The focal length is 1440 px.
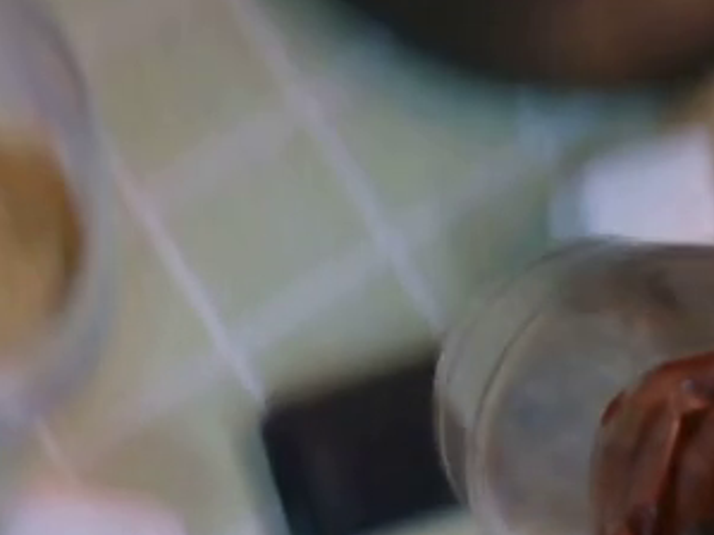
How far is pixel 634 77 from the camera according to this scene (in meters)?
0.36

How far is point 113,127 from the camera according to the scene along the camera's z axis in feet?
1.17

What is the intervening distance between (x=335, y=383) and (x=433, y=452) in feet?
0.10

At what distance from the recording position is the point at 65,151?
194 mm

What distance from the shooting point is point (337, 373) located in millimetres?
357

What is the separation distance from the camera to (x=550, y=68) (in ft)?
1.17

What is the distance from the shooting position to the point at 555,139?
14.55 inches

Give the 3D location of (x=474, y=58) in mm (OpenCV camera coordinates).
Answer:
(29, -52, 357)

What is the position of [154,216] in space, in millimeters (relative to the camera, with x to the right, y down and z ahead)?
(-49, -12, 356)

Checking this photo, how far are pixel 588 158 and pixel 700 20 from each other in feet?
0.14

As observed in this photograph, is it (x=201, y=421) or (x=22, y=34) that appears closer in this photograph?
(x=22, y=34)

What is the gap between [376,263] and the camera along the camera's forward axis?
361mm

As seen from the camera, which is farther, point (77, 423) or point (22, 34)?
point (77, 423)

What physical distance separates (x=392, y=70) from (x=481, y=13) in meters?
0.03

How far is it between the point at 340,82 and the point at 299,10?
20 mm

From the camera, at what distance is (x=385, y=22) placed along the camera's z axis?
1.174 feet

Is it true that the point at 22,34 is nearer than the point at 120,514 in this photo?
Yes

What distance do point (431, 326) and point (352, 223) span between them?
0.106 feet

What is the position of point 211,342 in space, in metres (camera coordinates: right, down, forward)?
(-0.036, 0.018, 0.355)

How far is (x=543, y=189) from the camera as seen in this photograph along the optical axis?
36.8 cm

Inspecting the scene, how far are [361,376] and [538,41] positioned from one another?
9.3 cm
